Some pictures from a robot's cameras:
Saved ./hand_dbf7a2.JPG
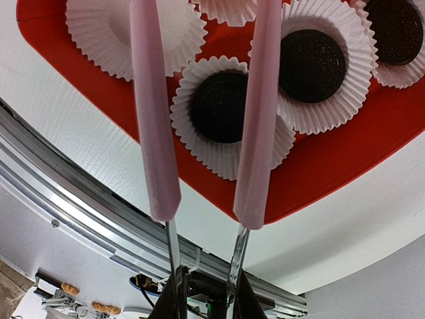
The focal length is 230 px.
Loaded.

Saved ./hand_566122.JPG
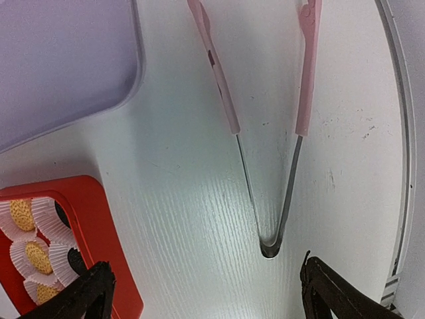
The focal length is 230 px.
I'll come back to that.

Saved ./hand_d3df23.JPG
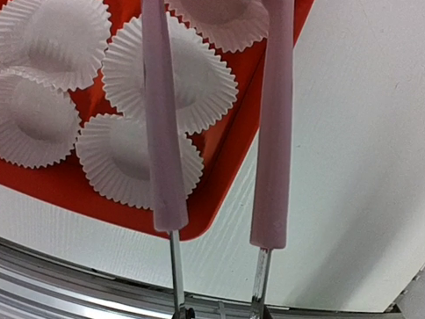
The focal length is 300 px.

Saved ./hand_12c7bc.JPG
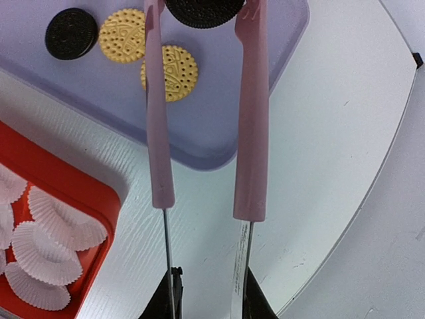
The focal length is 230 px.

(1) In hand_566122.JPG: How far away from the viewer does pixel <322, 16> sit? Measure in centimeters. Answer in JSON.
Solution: {"value_cm": 16.1}
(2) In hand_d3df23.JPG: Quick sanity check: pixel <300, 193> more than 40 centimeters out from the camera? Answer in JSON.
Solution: {"value": false}
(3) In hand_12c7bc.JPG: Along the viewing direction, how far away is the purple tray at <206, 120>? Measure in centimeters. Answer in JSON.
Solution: {"value_cm": 20.4}
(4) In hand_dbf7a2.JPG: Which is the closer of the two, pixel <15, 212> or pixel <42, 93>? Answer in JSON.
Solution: {"value": "pixel <42, 93>"}
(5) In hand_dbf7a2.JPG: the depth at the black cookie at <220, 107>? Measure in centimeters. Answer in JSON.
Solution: {"value_cm": 13.5}
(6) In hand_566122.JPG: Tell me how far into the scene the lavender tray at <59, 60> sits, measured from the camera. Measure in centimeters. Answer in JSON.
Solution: {"value_cm": 18.1}
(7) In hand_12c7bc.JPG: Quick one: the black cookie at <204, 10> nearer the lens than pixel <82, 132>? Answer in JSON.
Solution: {"value": true}
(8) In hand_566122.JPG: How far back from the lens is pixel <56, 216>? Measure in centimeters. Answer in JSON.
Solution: {"value_cm": 20.0}
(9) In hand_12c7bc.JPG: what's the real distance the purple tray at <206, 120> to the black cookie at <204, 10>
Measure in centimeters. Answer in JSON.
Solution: {"value_cm": 11.6}
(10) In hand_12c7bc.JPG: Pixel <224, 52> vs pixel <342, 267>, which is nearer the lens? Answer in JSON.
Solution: {"value": "pixel <224, 52>"}
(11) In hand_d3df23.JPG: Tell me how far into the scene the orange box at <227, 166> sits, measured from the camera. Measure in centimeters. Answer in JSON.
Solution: {"value_cm": 17.7}
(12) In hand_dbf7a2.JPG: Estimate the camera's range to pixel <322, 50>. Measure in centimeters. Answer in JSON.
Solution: {"value_cm": 10.8}
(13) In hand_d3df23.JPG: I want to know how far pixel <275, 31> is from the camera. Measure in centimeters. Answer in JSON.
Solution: {"value_cm": 7.1}
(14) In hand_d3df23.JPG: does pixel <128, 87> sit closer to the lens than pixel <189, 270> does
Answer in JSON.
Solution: {"value": true}
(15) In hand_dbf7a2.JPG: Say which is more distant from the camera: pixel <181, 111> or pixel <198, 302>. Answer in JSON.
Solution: {"value": "pixel <198, 302>"}
